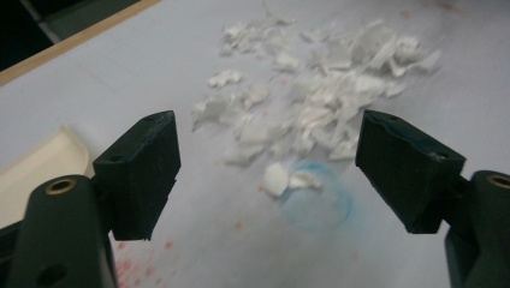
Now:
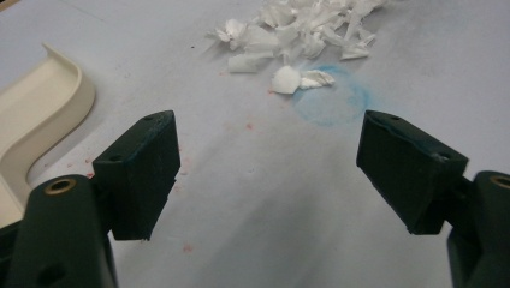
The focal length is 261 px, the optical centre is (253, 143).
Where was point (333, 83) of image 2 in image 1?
[320, 186]
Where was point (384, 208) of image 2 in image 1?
out of view
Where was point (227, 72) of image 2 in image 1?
[223, 161]
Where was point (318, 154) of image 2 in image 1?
[300, 264]
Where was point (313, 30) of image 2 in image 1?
[303, 127]
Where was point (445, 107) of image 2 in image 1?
hidden
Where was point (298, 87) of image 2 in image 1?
[287, 187]
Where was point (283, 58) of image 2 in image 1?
[274, 154]
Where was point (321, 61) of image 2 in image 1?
[310, 159]
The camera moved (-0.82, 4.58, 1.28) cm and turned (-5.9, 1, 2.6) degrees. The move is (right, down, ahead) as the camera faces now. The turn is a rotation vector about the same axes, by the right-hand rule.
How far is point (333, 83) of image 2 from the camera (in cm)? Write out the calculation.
In image 1: (320, 186)
Lens distortion: small
With the camera's turn undone = (320, 186) rotated by (5.9, -1, -2.6) degrees = (316, 156)
Disparity in y = 156 - 83 = 73 px
Pixels from centre = 156 - 143 = 13 px
Depth = (focal length · move down - pixels from centre · move ahead) / disparity = (261 · 4.58 - 13 · 1.28) / 73 = (1195.38 - 16.64) / 73 = 1178.74 / 73 = 16.1 cm
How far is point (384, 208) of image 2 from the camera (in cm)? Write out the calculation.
In image 1: out of view, so can't triangulate
Depth ≈ 11.9 cm
